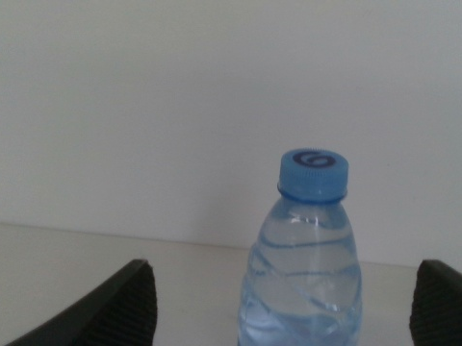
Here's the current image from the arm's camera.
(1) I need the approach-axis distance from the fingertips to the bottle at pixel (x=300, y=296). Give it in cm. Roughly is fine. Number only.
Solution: 8
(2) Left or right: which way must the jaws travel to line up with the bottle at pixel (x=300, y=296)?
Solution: right
